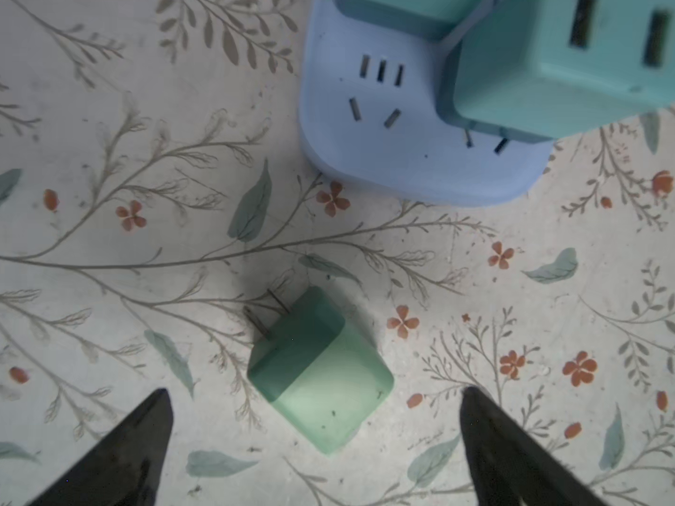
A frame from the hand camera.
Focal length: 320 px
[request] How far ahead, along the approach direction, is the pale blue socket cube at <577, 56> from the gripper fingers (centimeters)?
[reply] Still 1.6 cm.
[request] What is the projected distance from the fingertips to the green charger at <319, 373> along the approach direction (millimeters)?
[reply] Approximately 22 mm.
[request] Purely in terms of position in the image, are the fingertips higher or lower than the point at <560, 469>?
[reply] In the image, the fingertips appear higher than the point at <560, 469>.
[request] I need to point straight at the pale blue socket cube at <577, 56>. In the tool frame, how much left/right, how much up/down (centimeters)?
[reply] The sideways and vertical offset from the gripper's axis to the pale blue socket cube at <577, 56> is 5.9 cm right and 8.7 cm up.
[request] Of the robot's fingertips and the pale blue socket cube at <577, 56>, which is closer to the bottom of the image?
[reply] The robot's fingertips are nearer the bottom of the image than the pale blue socket cube at <577, 56>.
